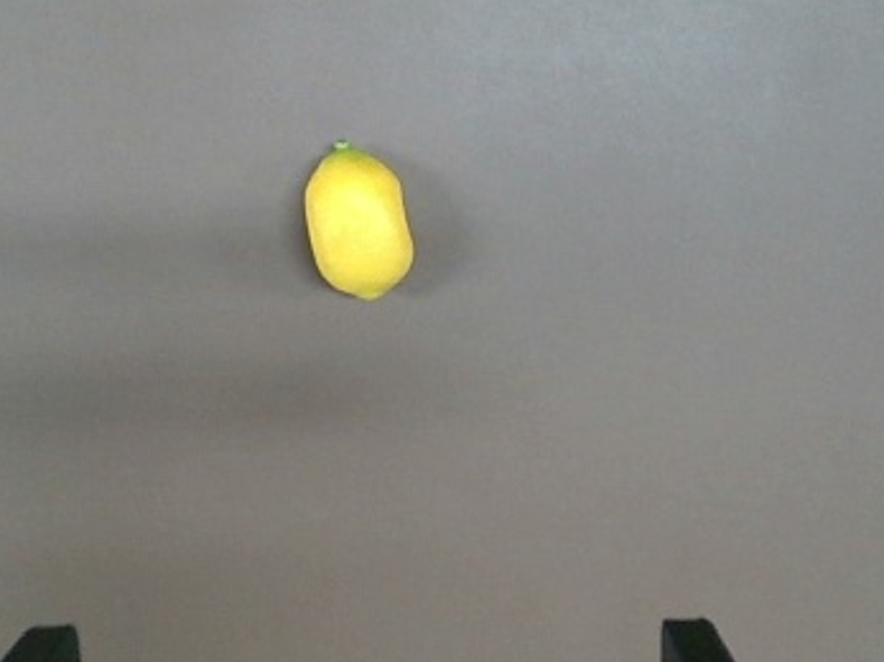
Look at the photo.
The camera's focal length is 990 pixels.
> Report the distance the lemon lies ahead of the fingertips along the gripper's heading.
15.8 inches
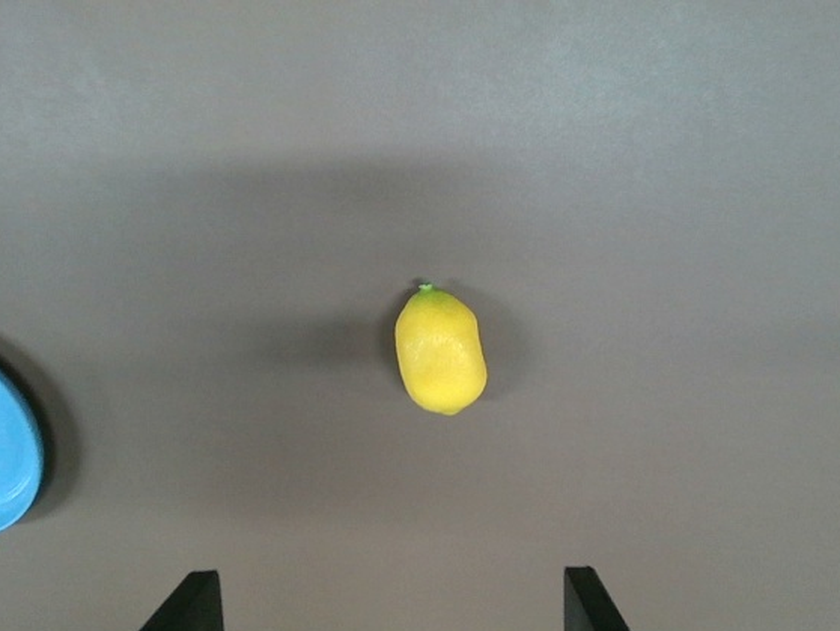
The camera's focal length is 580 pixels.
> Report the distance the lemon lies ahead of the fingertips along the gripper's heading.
8.9 inches
